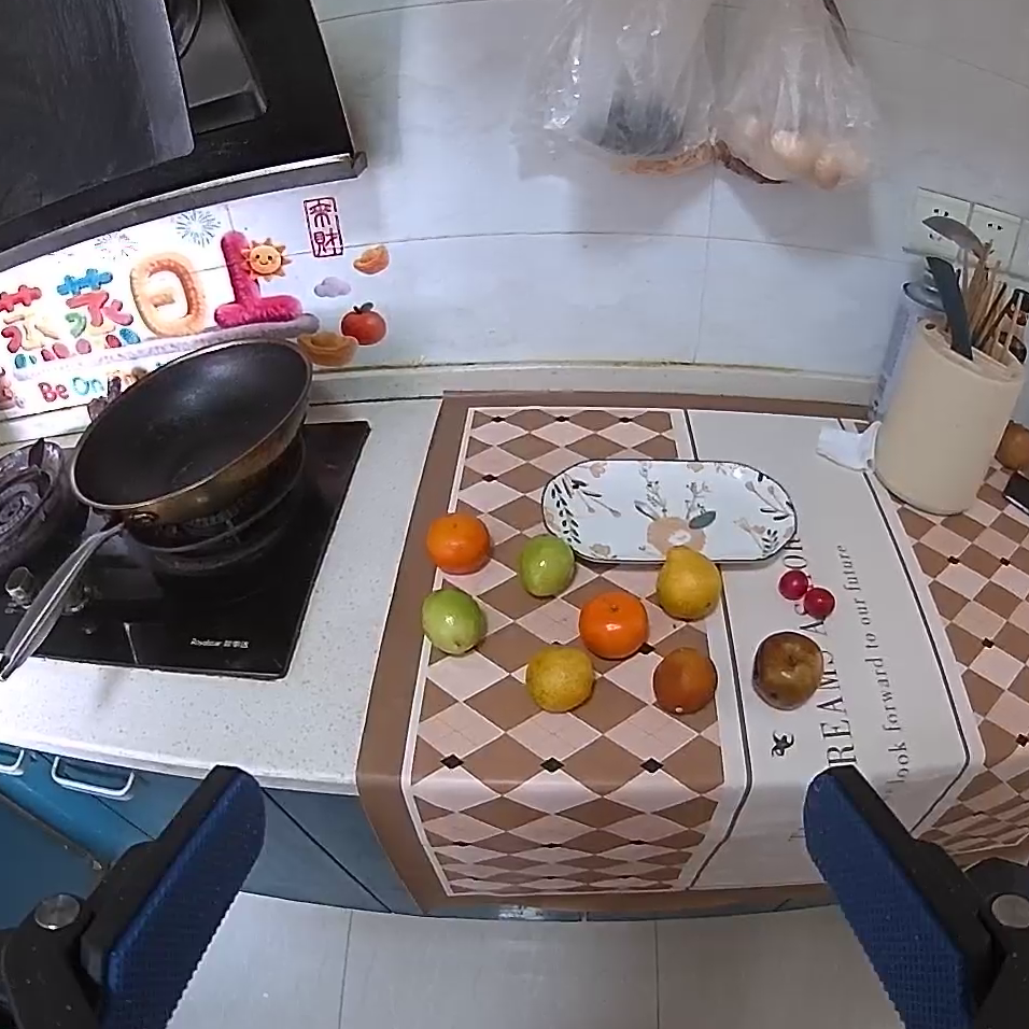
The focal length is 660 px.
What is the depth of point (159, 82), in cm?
37.4
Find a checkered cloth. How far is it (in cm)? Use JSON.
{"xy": [558, 794], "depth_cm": 52.5}
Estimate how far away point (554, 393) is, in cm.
88.9
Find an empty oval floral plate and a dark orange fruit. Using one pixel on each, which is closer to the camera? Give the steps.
Empty oval floral plate: pixel (668, 511), depth: about 71.6 cm
Dark orange fruit: pixel (684, 680), depth: about 53.0 cm
Depths: 53.0 < 71.6
Closer to the camera: dark orange fruit
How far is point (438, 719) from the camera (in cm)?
56.7
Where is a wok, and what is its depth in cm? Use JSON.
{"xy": [194, 433], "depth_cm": 74.9}
